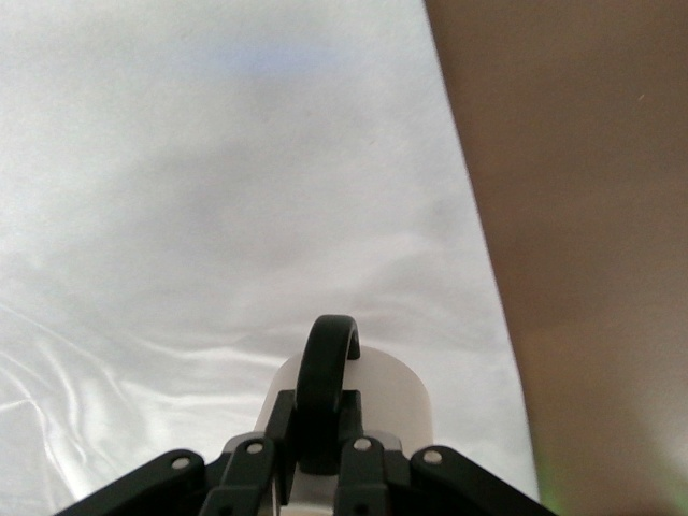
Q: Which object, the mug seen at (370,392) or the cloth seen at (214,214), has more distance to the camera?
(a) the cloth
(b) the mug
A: (a)
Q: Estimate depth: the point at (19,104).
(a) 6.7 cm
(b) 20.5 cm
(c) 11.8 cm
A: (b)
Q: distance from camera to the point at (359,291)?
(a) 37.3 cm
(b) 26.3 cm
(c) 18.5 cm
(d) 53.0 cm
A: (b)
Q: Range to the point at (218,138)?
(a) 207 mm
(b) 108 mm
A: (a)
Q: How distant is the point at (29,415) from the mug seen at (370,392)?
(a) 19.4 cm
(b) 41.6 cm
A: (b)
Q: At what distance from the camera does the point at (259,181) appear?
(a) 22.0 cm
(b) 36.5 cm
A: (a)
